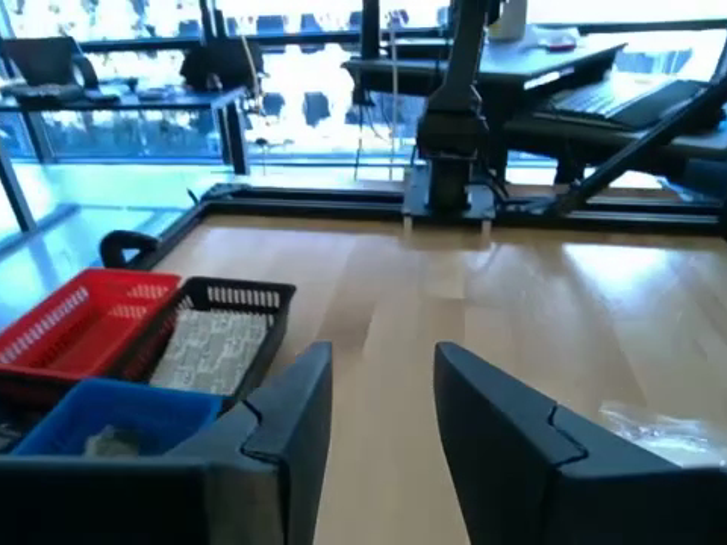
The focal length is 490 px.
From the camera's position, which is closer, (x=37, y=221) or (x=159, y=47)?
(x=37, y=221)

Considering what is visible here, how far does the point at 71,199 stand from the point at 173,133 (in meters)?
0.780

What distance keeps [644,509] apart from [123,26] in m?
3.657

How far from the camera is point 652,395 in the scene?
1.338 feet

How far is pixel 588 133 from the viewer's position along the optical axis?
841 mm

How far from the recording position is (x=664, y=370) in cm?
43.3

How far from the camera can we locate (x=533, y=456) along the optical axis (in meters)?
0.063

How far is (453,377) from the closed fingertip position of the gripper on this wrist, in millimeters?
22

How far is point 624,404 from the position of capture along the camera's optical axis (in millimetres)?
399

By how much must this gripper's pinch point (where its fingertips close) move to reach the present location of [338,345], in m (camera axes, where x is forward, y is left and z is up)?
(0.358, 0.028, -0.050)

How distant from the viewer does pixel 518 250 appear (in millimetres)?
629

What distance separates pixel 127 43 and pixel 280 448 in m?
3.639

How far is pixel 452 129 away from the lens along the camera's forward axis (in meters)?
0.625

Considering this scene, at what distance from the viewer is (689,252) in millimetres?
617

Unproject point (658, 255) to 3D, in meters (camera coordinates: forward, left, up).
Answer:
(0.611, -0.356, 0.021)

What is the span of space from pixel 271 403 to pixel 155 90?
2213 millimetres

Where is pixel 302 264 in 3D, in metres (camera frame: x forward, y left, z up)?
(0.606, 0.077, 0.010)

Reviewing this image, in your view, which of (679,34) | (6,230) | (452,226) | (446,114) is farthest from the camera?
(679,34)

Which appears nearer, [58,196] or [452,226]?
[452,226]

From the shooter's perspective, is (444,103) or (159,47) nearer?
(444,103)

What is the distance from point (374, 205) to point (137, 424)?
482mm

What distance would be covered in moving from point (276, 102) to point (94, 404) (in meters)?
3.000

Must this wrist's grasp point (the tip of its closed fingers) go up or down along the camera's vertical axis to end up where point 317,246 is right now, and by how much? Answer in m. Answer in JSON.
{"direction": "up", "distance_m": 0.055}

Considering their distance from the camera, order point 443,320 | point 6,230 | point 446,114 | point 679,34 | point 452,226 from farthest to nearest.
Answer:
point 679,34 → point 6,230 → point 452,226 → point 446,114 → point 443,320

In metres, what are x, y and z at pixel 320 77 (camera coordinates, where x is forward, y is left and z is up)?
(2.984, 0.267, 1.185)

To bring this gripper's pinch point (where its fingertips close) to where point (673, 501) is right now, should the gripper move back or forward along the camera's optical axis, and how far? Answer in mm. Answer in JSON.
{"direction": "back", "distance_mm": 69}

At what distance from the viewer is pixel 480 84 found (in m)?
0.920
